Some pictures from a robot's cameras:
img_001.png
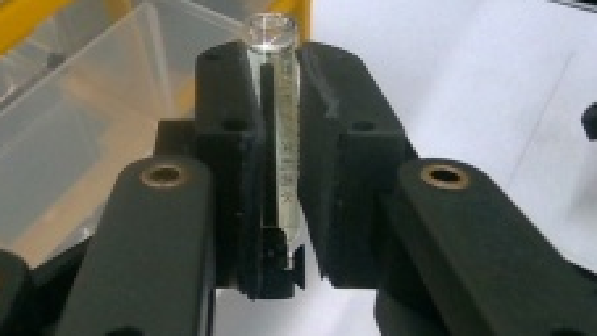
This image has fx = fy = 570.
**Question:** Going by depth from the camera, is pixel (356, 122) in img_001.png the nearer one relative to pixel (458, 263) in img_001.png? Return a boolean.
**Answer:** False

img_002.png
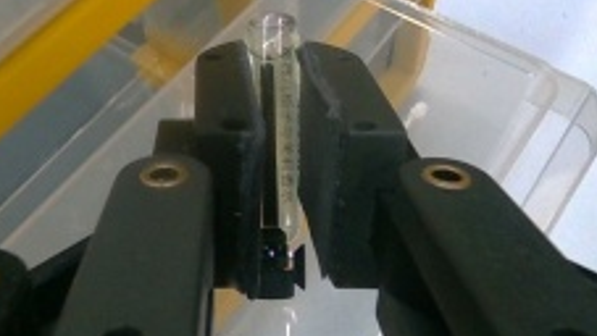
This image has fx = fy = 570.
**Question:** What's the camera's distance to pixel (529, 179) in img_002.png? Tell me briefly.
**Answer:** It's roughly 32.7 cm from the lens.

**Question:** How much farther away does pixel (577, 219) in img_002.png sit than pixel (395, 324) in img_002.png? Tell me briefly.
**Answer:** 24.1 cm behind.

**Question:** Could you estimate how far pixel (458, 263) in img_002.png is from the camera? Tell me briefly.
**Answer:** Its depth is about 6.6 cm.

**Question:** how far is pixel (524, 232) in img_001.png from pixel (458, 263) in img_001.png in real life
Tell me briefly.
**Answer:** Somewhere around 1.2 cm.

